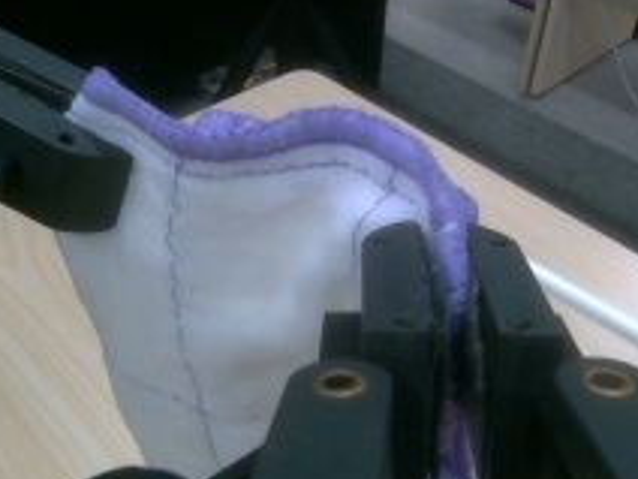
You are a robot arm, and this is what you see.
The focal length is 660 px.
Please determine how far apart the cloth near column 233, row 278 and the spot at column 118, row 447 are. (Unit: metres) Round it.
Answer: 0.31 meters
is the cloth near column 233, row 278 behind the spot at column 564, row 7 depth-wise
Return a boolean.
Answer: false
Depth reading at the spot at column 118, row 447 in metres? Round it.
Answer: 0.40 meters
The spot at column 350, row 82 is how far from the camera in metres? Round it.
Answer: 1.57 meters
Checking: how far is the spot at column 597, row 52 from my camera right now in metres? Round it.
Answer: 1.83 meters
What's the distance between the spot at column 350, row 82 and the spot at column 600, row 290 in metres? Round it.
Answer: 1.18 meters
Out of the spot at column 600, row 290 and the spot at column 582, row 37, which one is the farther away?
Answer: the spot at column 582, row 37
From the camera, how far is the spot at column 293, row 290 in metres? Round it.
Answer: 0.12 meters
